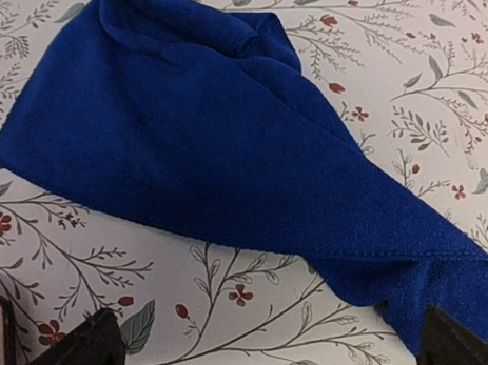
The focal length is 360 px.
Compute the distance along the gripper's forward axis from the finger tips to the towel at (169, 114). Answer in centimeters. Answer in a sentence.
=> It's 14.1 cm.
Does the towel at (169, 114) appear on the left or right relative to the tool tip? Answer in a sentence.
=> I'd say left.
